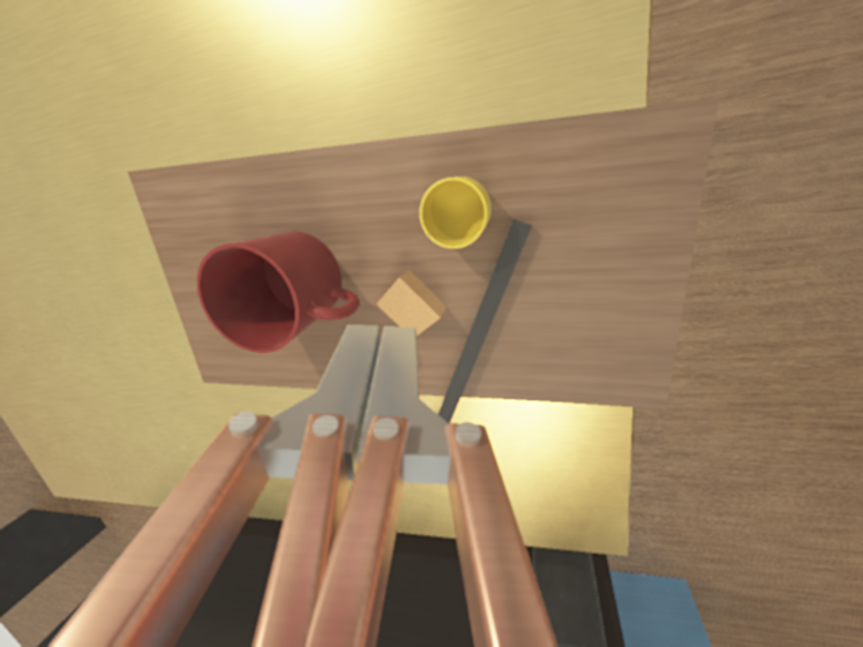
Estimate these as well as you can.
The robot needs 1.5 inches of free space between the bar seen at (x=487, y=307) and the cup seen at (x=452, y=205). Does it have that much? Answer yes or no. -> No
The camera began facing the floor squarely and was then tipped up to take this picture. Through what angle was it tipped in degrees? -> 26°
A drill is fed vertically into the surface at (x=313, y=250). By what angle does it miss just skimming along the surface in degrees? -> 2°
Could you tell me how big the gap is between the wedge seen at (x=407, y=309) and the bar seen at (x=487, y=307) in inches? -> 1.1 inches
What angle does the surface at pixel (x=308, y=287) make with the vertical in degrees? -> 2°
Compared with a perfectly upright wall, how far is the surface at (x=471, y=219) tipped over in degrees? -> 90°
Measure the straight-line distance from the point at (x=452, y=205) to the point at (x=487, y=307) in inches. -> 3.5 inches
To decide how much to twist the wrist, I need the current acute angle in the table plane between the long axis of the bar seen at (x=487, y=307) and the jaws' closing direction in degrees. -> 76°
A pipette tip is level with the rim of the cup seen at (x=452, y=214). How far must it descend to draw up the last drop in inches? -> 1.3 inches
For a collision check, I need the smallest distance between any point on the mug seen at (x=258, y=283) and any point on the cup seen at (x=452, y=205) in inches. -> 3.3 inches
